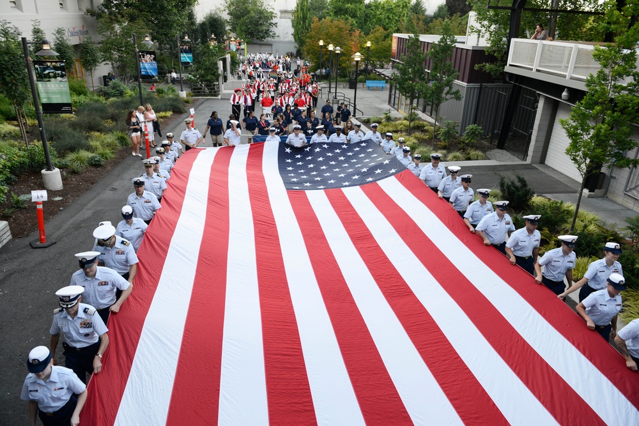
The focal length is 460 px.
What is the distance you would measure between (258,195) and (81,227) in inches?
166

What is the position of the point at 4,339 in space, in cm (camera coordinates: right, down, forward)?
(-435, 174, 630)

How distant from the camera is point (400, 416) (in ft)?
13.7

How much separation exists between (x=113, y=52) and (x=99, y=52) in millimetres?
1245

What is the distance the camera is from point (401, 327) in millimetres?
5422

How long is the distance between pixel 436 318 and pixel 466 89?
16.5 metres

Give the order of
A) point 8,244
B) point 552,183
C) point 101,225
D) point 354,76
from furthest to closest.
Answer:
point 354,76 > point 552,183 > point 8,244 > point 101,225

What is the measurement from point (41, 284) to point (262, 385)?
5.37 metres

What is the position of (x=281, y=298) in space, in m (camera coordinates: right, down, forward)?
(-0.49, 1.10, 5.88)

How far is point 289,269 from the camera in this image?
21.6 ft

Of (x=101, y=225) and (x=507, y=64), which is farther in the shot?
(x=507, y=64)

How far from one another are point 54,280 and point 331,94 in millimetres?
29105

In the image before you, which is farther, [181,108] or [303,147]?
[181,108]

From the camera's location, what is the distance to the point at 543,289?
606 cm

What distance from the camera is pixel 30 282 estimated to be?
7.82m

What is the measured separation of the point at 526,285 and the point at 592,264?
86cm

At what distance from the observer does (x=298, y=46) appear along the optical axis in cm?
7350

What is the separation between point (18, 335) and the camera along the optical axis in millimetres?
6391

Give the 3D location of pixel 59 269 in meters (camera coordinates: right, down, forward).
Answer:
(-4.75, 1.03, 8.33)

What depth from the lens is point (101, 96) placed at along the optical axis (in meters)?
26.9

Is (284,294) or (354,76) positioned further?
(354,76)

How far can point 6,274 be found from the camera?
8.09 meters

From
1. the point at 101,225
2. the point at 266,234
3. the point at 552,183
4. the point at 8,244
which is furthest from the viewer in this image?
the point at 552,183
